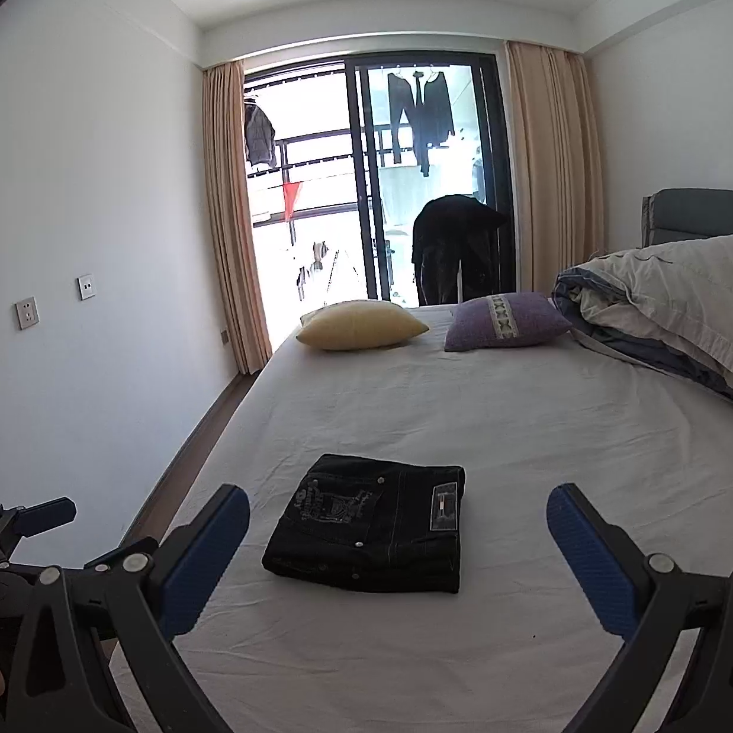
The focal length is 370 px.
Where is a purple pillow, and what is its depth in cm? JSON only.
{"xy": [513, 318], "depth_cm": 116.4}
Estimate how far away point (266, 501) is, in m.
0.571
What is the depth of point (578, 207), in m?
2.259
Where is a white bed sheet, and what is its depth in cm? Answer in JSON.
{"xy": [292, 646], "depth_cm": 34.0}
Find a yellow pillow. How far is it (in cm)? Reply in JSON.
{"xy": [344, 325], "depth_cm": 116.3}
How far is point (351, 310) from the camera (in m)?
1.193
